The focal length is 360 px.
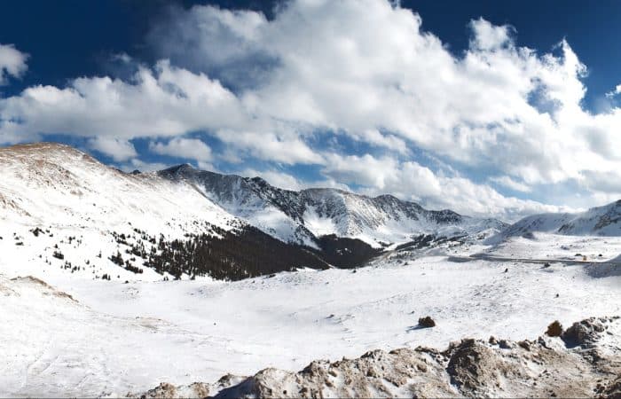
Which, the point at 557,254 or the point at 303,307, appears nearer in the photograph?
the point at 303,307

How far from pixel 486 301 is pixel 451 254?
144 ft

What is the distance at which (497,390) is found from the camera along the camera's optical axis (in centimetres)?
1080

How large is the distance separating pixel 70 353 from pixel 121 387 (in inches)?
238

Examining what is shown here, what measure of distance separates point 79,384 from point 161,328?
11475mm

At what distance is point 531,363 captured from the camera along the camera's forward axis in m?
12.7

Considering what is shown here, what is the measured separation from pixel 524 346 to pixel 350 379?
306 inches

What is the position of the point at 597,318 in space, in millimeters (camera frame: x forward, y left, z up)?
(16969, -13569, -5642)

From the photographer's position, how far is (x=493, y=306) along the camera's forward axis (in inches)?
1087

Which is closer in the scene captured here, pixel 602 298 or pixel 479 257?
pixel 602 298

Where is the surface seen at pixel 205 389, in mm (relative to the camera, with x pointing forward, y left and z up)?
(9969, 2920, -5286)

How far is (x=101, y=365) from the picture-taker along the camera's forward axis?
1473 cm

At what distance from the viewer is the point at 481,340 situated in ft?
43.9

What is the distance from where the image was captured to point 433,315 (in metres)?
27.1

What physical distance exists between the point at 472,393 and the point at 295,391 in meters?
5.30

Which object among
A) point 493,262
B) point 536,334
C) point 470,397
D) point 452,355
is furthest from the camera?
point 493,262

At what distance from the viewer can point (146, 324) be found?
24375mm

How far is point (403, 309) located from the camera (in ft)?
96.7

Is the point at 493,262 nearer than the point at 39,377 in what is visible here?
No

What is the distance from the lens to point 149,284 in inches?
1987

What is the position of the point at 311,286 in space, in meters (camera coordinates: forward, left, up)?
(40.97, -0.15, -9.98)

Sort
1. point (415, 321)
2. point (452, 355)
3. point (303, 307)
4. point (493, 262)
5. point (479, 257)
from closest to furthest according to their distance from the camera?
point (452, 355) → point (415, 321) → point (303, 307) → point (493, 262) → point (479, 257)

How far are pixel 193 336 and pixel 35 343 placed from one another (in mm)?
8070
